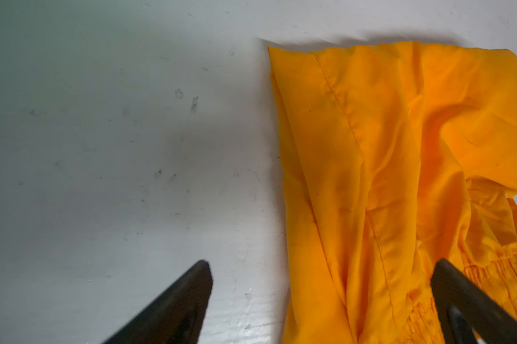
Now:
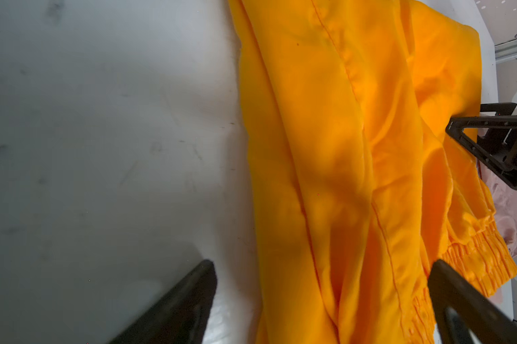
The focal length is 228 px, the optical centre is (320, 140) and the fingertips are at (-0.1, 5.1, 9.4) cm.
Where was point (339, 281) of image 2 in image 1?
[344, 274]
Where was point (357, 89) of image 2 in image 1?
[357, 134]
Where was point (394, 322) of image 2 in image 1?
[385, 313]
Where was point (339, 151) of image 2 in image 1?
[338, 181]
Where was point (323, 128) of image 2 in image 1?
[325, 166]
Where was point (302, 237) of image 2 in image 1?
[315, 238]
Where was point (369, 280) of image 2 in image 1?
[366, 277]
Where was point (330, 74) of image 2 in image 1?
[333, 127]
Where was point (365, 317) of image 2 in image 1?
[365, 306]
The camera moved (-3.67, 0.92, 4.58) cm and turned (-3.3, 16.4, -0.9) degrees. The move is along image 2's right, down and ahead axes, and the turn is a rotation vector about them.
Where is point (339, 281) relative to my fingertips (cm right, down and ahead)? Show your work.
Same point in image 1: (344, 274)
Lens distortion: small
Without the rotation = (344, 274) rotated by (3.3, -16.4, 0.9) degrees = (276, 258)
Disparity in x = 276 - 339 = -63 px
Pixels from centre = 276 - 320 = -44 px
Depth = (focal length * move right - pixels from centre * move ahead) / disparity = (228 * (-3.67) - (-44) * 4.58) / (-63) = (-836.76 - (-201.52)) / (-63) = -635.24 / (-63) = 10.1 cm
Right of the camera ≈ 0.8 cm
Down from the camera ≈ 5.9 cm
Offset = (right, down, depth) - fingertips = (0.8, 5.9, 10.1) - (-0.1, 5.1, 9.4) = (0.9, 0.8, 0.7) cm
Between the fingers? yes
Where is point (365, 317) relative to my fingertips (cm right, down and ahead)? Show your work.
Same point in image 1: (365, 306)
Lens distortion: small
Without the rotation = (365, 306) rotated by (3.3, -16.4, 0.9) degrees = (296, 285)
Disparity in x = 296 - 365 = -69 px
Pixels from centre = 296 - 320 = -24 px
Depth = (focal length * move right - pixels from centre * move ahead) / disparity = (228 * (-3.67) - (-24) * 4.58) / (-69) = (-836.76 - (-109.92)) / (-69) = -726.84 / (-69) = 10.5 cm
Right of the camera ≈ 2.1 cm
Down from the camera ≈ 7.7 cm
Offset = (right, down, depth) - fingertips = (2.1, 7.7, 10.5) - (-0.1, 5.1, 9.4) = (2.2, 2.6, 1.1) cm
Between the fingers? no
